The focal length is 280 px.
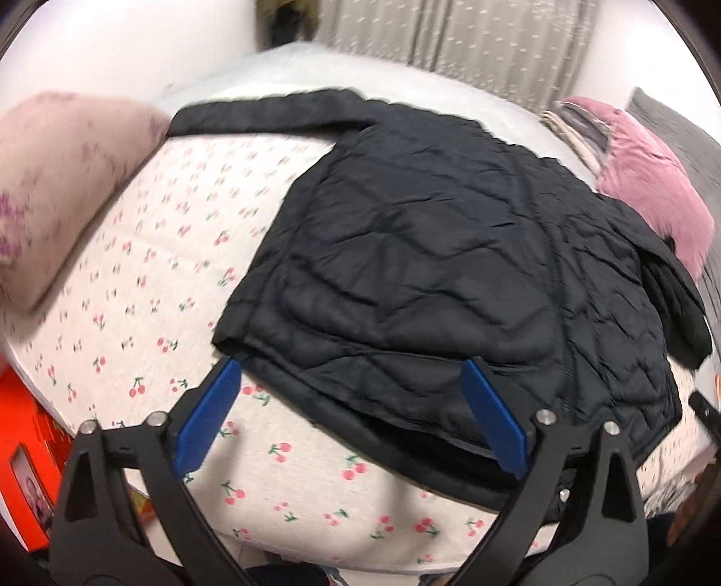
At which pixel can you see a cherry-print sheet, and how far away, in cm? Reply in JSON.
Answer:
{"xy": [171, 252], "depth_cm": 24.7}

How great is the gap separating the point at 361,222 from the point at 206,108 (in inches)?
17.21

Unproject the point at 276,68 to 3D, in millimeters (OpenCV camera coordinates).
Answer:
(-258, -734, 695)

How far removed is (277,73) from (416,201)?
0.759 m

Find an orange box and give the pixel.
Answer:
(22,468)

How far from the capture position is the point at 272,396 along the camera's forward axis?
18.4 cm

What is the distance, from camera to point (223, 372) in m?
0.099

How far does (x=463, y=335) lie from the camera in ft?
0.597

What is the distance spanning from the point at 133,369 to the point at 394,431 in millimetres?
218

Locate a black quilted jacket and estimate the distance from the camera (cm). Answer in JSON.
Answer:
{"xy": [451, 266], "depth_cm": 22.1}

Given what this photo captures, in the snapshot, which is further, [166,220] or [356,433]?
[166,220]

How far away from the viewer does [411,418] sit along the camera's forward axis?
0.156 m

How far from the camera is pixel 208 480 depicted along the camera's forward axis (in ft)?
0.455

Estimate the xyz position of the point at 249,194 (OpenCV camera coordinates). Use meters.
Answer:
(-0.124, -0.110, 0.306)

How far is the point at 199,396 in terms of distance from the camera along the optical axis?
0.264 ft

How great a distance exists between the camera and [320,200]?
270 mm

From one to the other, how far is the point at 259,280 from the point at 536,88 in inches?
120.56

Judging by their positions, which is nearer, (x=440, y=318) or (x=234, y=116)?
(x=440, y=318)

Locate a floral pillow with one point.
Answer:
[58, 180]

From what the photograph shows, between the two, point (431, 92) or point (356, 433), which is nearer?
point (356, 433)

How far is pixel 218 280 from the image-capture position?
0.235 m
